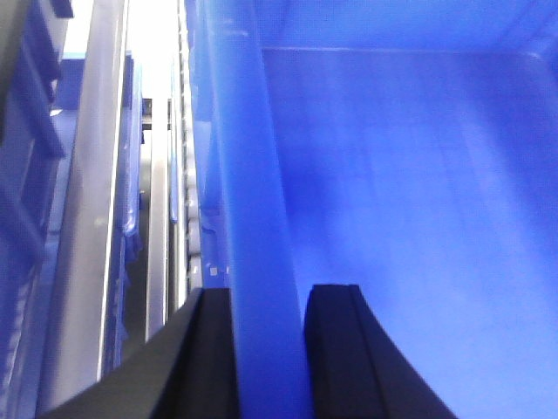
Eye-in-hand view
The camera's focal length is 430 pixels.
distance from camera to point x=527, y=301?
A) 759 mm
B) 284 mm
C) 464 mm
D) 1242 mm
B
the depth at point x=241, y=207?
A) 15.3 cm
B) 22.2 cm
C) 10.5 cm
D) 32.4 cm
C
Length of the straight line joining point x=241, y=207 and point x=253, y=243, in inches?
0.4 in
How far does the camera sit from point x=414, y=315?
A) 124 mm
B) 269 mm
B
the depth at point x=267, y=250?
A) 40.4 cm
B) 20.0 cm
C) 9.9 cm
C
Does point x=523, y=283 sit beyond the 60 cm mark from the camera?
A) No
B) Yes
A
